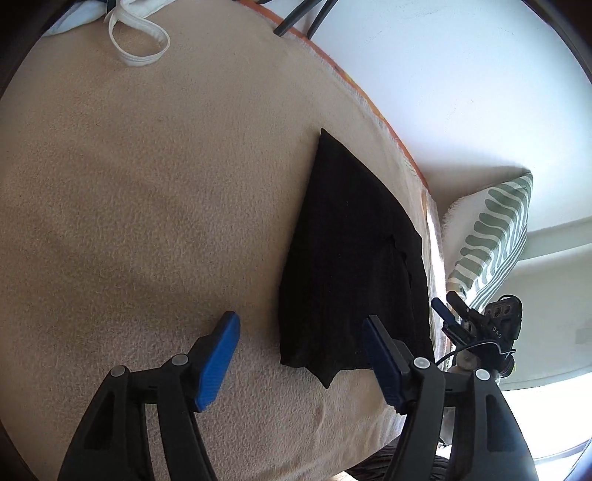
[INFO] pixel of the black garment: (348, 259)
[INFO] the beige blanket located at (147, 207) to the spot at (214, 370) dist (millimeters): 82
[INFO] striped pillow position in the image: (488, 237)
